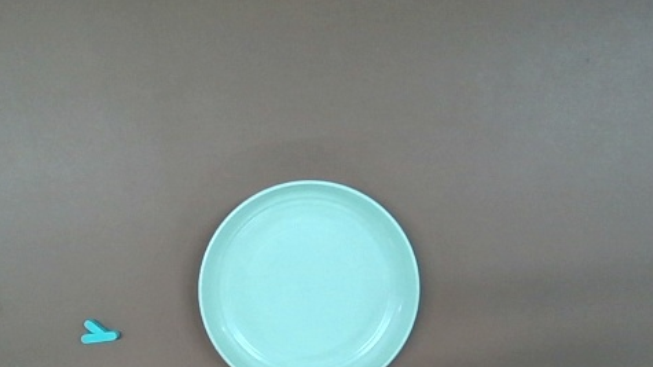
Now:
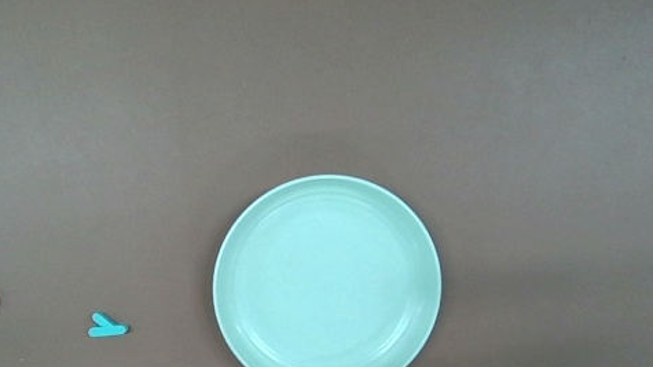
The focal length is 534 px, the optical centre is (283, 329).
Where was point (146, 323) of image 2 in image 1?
[136, 329]
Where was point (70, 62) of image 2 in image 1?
[57, 81]
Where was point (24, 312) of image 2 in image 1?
[18, 321]
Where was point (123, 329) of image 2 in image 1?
[114, 335]
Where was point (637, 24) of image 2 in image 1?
[599, 27]
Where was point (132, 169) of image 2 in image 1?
[118, 181]
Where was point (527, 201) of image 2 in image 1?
[501, 200]
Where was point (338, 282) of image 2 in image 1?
[320, 284]
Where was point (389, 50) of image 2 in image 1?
[361, 59]
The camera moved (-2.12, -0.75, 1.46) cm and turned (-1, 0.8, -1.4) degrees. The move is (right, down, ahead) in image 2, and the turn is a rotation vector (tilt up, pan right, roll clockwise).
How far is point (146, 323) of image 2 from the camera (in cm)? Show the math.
Same point in image 1: (136, 329)
Lens distortion: small
With the camera's turn undone = (136, 329) rotated by (1, -0.8, 1.4) degrees = (128, 316)
Disparity in x = 128 − 146 = -18 px
Pixels from centre = 128 − 283 = -155 px
Depth = (focal length × move right − pixels from centre × move ahead) / disparity = (534 × (-2.12) − (-155) × 1.46) / (-18) = (-1132.08 − (-226.3)) / (-18) = -905.78 / (-18) = 50.3 cm
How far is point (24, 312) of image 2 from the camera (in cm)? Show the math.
Same point in image 1: (18, 321)
Lens distortion: small
With the camera's turn undone = (18, 321) rotated by (1, -0.8, 1.4) degrees = (9, 305)
Disparity in x = 9 − 24 = -15 px
Pixels from centre = 9 − 283 = -274 px
Depth = (focal length × move right − pixels from centre × move ahead) / disparity = (534 × (-2.12) − (-274) × 1.46) / (-15) = (-1132.08 − (-400.04)) / (-15) = -732.04 / (-15) = 48.8 cm
